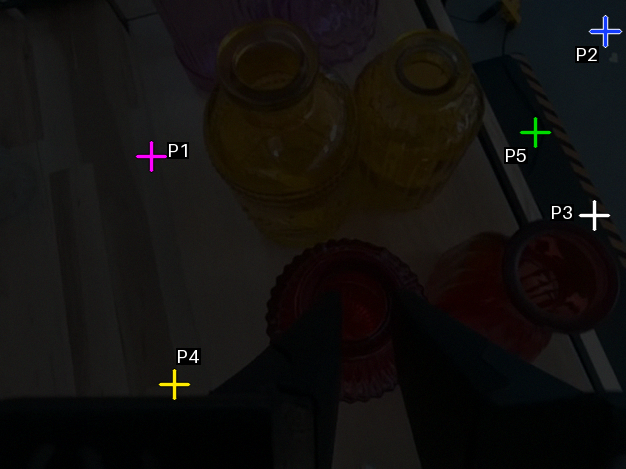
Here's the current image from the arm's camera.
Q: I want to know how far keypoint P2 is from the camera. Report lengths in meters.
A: 1.44 meters, roughly.
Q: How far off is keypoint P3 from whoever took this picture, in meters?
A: Roughly 1.22 meters.
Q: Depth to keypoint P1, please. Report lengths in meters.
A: 0.43 meters from the camera.
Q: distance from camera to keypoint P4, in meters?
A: 0.37 meters, roughly.
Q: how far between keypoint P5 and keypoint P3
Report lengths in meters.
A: I'd say 0.31 meters.
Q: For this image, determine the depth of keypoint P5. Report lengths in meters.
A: It's 1.30 meters away.
